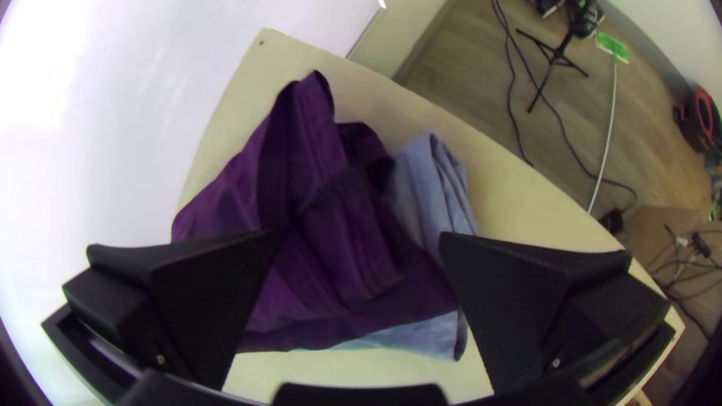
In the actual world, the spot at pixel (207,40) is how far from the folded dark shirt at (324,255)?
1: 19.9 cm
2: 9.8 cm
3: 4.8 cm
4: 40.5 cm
4
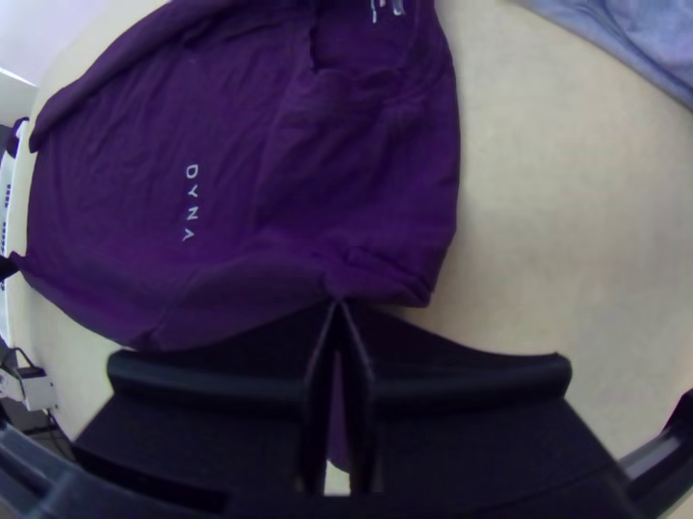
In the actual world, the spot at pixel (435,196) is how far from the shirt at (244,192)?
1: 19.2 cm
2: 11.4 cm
2
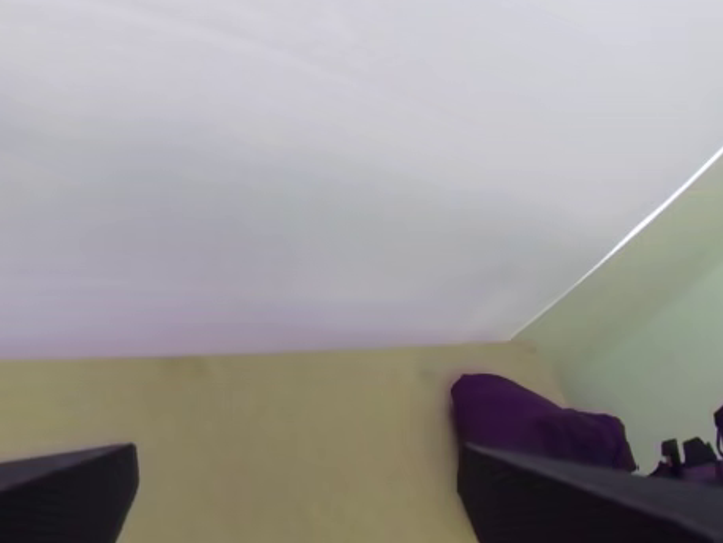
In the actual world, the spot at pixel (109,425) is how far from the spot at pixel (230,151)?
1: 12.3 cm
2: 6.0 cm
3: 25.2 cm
3
